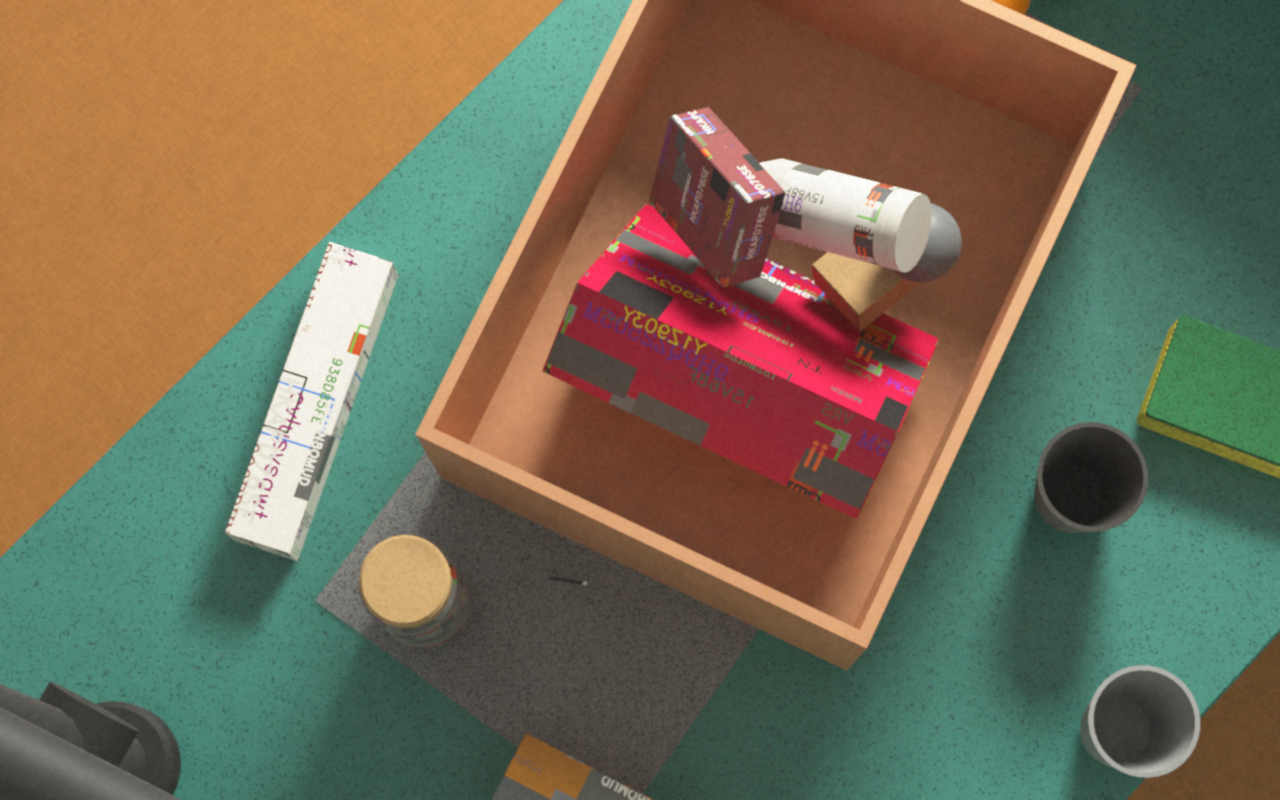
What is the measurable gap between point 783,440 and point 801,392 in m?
0.034

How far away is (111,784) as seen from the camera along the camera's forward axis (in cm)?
122.5

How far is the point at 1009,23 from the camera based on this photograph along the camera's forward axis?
1.578m

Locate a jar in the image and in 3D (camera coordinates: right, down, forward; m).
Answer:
[414, 591], at (-0.137, 0.117, 1.543)

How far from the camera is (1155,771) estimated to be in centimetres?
156.6

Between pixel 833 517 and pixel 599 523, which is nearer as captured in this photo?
pixel 599 523

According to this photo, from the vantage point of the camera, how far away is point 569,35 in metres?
1.757

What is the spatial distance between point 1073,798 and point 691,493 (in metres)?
0.320

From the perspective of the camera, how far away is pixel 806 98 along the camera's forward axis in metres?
1.742

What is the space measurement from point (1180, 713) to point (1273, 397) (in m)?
0.224

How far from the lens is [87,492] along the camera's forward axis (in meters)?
1.702

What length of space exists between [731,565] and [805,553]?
50 mm

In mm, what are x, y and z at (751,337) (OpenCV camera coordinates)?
(69, -39, 1566)

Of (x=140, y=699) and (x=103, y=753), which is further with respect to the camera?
(x=140, y=699)

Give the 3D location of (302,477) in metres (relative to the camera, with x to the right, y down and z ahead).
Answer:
(-0.221, 0.051, 1.663)

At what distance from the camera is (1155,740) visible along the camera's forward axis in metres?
1.646

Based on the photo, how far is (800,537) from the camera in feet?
5.534

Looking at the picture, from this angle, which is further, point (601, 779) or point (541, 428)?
point (541, 428)
